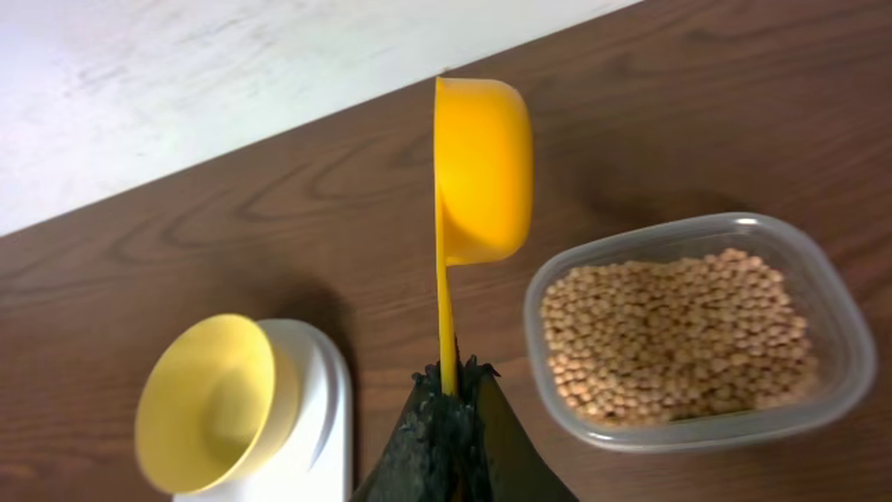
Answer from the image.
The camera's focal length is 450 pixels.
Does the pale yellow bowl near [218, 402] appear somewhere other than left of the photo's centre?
No
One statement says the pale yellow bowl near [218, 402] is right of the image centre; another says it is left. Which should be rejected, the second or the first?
The first
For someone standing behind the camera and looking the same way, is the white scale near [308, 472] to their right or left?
Left
